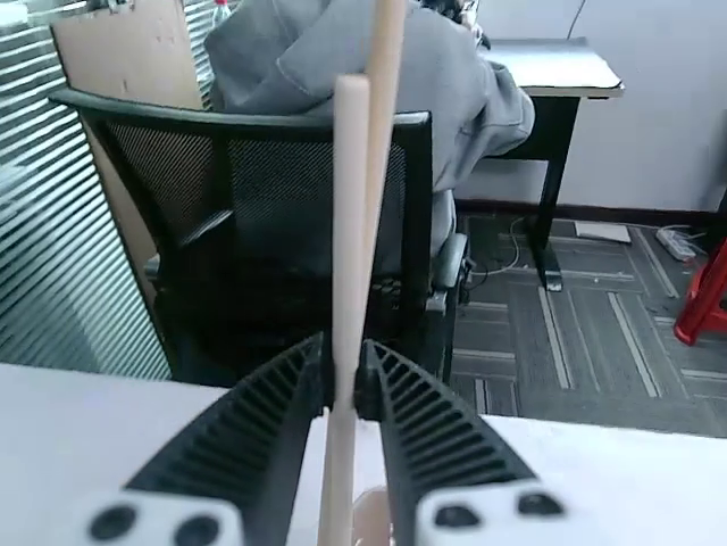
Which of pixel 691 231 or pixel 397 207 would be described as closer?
pixel 397 207

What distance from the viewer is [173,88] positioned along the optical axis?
1.178m

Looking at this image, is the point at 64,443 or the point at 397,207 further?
the point at 397,207

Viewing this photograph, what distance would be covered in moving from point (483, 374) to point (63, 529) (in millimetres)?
1546

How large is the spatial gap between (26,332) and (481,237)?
166.2 cm

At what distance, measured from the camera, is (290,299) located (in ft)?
2.580

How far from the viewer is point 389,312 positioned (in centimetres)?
75.3

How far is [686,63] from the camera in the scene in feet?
5.757

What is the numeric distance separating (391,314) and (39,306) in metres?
0.587

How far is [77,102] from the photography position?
2.188ft

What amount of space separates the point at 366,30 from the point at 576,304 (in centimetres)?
136.5

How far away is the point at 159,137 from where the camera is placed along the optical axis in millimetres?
675

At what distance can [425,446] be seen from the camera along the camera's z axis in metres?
0.091

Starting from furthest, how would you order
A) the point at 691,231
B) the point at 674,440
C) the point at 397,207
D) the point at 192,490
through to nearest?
1. the point at 691,231
2. the point at 397,207
3. the point at 674,440
4. the point at 192,490

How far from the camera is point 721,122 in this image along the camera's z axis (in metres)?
1.831

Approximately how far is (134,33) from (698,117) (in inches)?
72.76

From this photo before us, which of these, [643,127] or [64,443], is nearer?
[64,443]

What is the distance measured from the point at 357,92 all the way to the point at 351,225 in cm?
2.8

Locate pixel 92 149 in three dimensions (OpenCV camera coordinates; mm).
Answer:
(-480, -209, 940)

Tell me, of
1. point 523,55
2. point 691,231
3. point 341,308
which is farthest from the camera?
point 691,231

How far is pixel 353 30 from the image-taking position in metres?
0.695

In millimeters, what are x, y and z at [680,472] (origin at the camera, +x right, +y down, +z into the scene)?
(272, 174, 434)

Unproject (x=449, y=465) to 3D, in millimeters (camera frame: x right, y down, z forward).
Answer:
(15, 33, 86)
